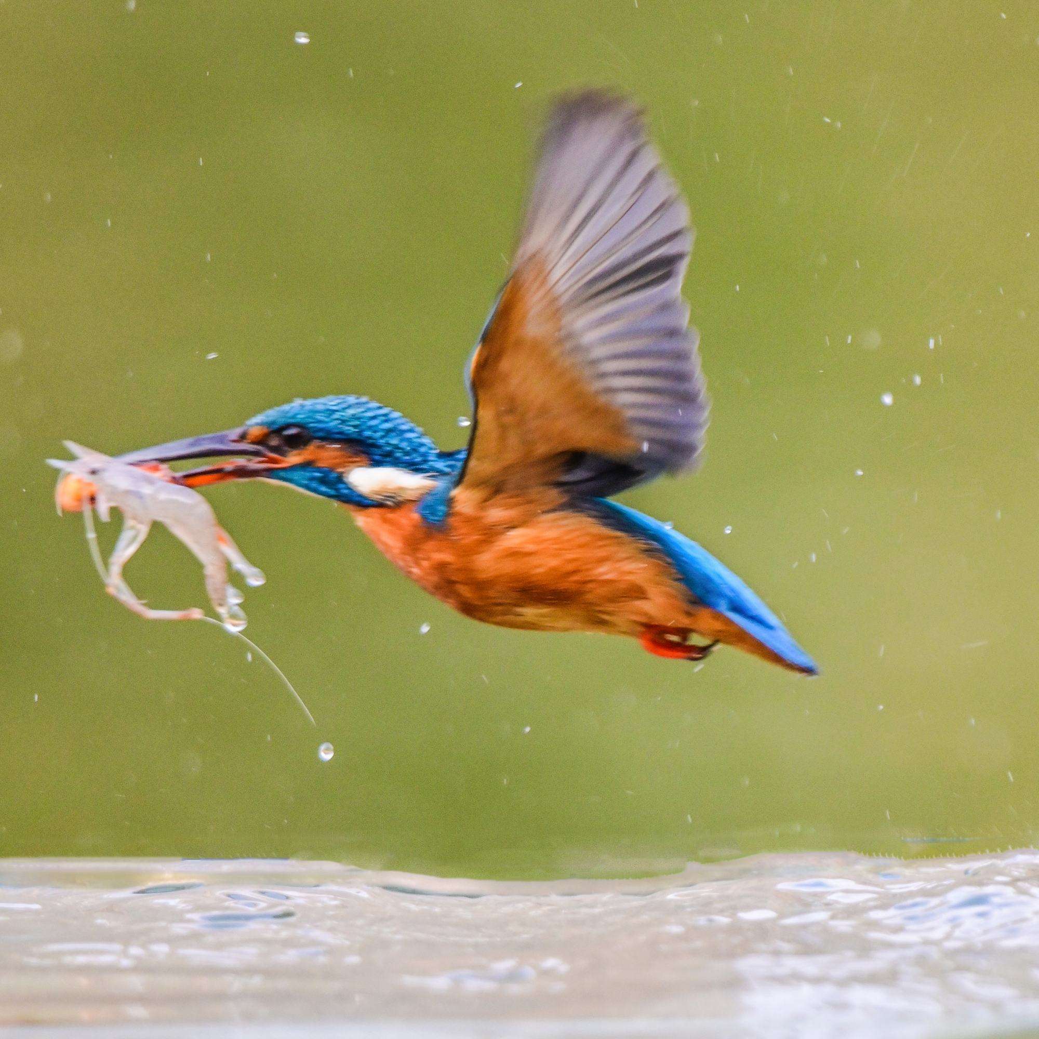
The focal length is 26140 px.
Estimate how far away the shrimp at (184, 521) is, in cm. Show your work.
Endpoints: (57, 492), (264, 580)
True span ≈ 4.9 cm
Span in the image = sqrt((264 - 57)^2 + (580 - 492)^2) = 225 px
Depth = focal length * true span / span in the image = 26140 * 4.9 / 225 = 569.3 cm
